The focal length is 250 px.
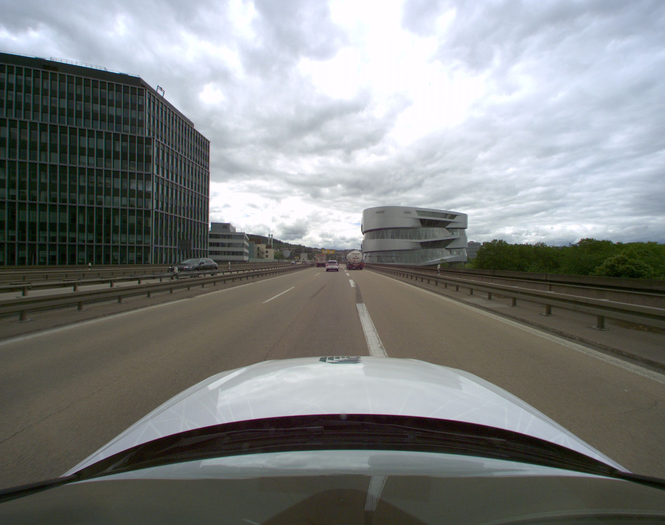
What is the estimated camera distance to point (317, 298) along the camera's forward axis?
10.5 meters

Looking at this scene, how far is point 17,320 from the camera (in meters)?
6.42

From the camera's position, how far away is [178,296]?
37.1 feet

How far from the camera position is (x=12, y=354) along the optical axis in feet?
14.7

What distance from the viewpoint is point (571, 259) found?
4149 centimetres

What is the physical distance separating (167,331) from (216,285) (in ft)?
34.4

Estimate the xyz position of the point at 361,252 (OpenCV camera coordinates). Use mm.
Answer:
(4998, -1631, 43161)

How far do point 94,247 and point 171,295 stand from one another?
214 feet

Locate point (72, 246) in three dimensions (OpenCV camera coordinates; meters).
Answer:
(-56.81, -3.37, 56.45)

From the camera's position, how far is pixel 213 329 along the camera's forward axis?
5.88 meters

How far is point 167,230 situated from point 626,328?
7762 cm

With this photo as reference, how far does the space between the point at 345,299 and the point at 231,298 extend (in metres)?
4.99

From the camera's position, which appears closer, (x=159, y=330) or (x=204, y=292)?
(x=159, y=330)

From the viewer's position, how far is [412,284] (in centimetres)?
1625

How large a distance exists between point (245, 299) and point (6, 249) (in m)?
77.5

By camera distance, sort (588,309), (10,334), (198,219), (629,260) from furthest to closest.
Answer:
(198,219), (629,260), (10,334), (588,309)

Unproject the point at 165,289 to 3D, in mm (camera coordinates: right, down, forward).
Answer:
(-8065, 1293, 12390)

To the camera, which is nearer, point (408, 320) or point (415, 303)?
point (408, 320)

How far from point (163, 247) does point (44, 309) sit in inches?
2603

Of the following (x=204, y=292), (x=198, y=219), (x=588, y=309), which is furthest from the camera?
(x=198, y=219)

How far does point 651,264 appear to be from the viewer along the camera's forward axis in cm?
3266

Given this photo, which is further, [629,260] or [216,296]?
[629,260]

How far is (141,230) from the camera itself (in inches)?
2360
